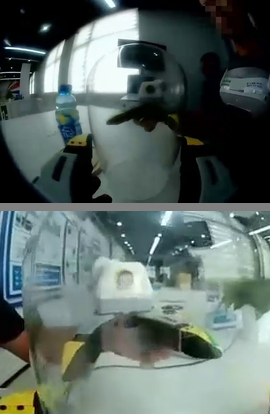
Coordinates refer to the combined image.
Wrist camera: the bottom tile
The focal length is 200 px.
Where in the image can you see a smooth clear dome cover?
(163,317)

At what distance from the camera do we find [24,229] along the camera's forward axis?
1.876m

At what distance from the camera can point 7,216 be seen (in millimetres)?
1511

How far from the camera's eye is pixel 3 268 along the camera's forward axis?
159.1 centimetres

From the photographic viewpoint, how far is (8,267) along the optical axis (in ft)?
5.481
